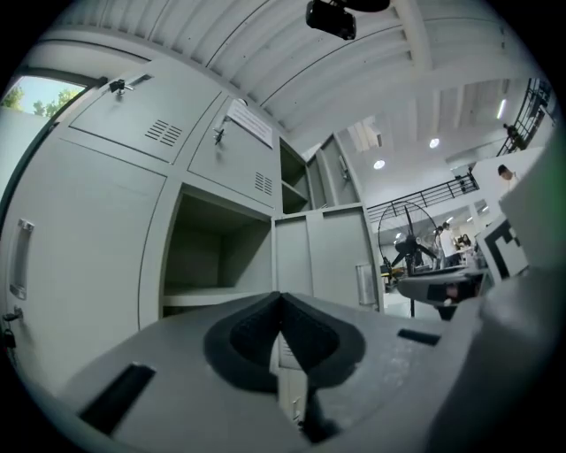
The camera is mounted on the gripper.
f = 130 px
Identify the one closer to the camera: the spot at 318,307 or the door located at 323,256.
The spot at 318,307
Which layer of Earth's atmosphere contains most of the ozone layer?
The stratosphere
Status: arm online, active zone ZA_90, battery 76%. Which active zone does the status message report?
The active zone is ZA_90.
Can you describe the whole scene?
A wide fisheye view shows a dark gripper in front of a bank of pale grey metal cabinets, with some compartments open and others closed. To the right is a bright room with a large round fan, black railings, ceiling lights and people in the background. The ceiling overhead is white and ribbed.
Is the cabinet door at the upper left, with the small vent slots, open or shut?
Shut
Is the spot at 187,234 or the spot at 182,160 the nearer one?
The spot at 182,160
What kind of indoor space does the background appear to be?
A workshop or lab-like room
